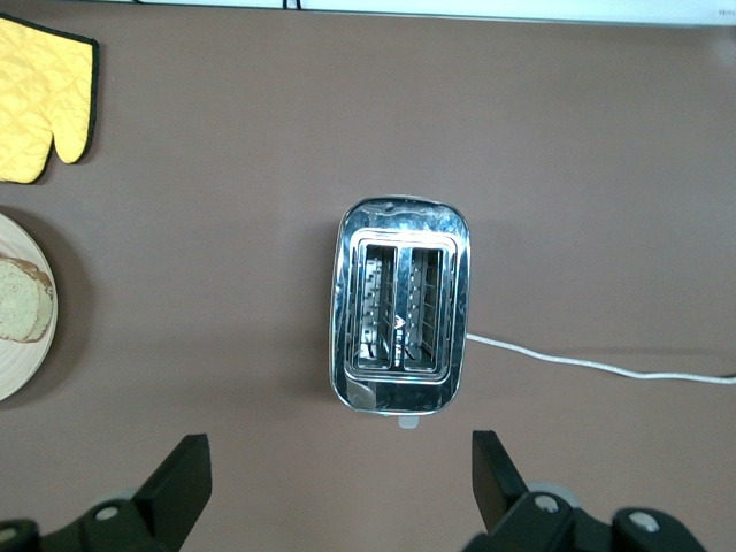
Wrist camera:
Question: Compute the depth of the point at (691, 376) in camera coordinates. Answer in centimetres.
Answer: 70.5 centimetres

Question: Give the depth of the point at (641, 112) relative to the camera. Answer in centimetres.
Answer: 69.3 centimetres

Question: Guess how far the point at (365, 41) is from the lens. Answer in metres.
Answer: 0.672 metres

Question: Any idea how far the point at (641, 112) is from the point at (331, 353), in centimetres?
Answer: 61.4 centimetres

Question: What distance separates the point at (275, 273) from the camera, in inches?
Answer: 26.5 inches

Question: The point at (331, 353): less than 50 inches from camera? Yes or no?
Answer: Yes

